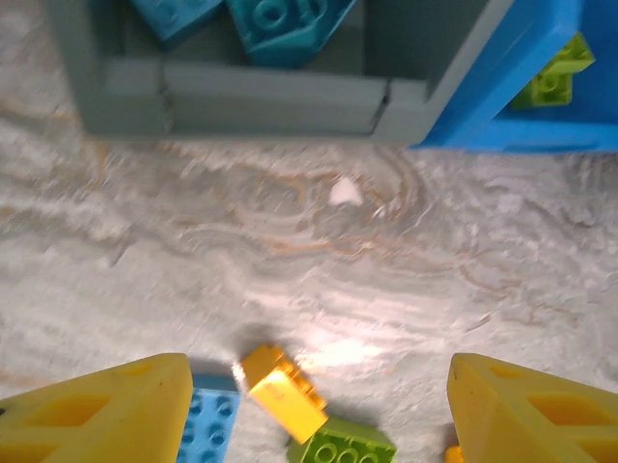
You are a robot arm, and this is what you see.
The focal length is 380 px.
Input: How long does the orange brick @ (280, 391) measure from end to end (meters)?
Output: I'd guess 0.056 m.
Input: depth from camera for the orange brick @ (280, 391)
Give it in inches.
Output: 7.8 in.
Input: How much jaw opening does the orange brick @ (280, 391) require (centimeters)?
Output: It measures about 2.6 cm.
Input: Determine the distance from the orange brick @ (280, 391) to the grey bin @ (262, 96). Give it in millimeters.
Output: I get 146 mm.
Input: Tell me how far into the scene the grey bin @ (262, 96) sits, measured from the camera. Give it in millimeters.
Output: About 150 mm.
